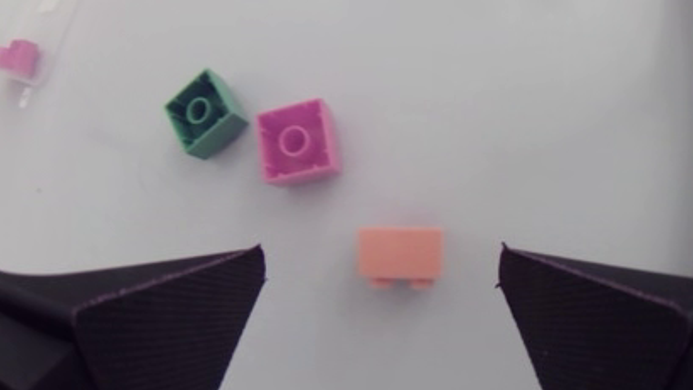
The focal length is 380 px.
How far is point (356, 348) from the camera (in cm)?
16.3
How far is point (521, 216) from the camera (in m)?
0.166
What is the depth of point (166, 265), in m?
0.069
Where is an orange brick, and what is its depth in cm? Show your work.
Location: (402, 255)
Opposite edges: (356, 257), (443, 257)
Apparent size = 443 − 356 = 87 px
Actual size ≈ 3.2 cm
Depth = focal length × actual size / apparent size = 380 × 3.2 / 87 = 14.0 cm
